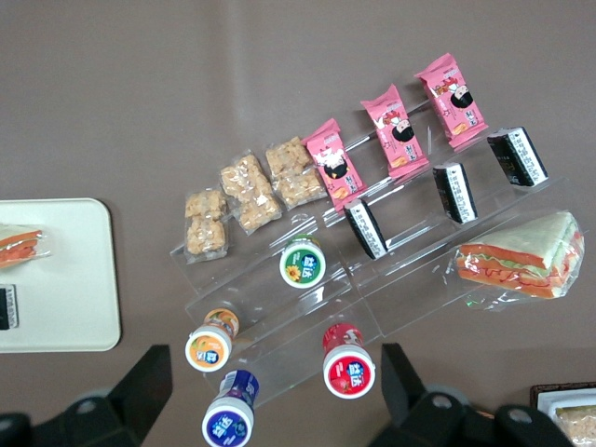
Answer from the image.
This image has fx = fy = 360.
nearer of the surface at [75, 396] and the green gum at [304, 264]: The green gum at [304, 264]
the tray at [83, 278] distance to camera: 61.4 cm
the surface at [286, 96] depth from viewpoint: 57.3 cm
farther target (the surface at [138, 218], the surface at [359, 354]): The surface at [138, 218]
